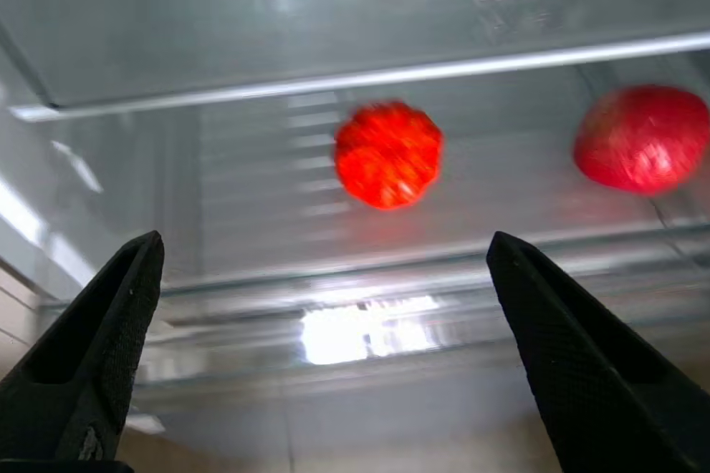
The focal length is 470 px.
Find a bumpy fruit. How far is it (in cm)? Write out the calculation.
Pixel: (387, 153)
Edge pixels: (388, 101), (388, 210)
Span in the image = 210 - 101 = 109 px
Physical span ~ 8.3 cm
Distance = focal length * physical span / span in the image = 470 * 8.3 / 109 = 35.8 cm
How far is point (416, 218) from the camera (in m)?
0.39
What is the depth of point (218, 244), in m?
0.39
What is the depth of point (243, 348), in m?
0.38
